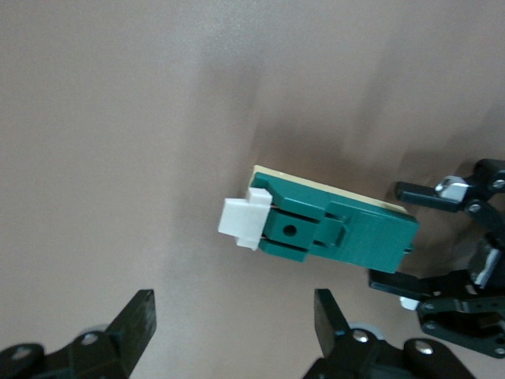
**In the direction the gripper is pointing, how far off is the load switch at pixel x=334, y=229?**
Approximately 1.8 inches.

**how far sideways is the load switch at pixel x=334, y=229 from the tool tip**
Right by 2.6 inches.

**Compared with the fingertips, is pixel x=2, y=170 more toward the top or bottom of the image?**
Top.

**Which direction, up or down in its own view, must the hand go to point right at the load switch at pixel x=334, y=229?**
Up.

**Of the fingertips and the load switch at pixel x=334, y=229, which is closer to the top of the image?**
The load switch at pixel x=334, y=229.

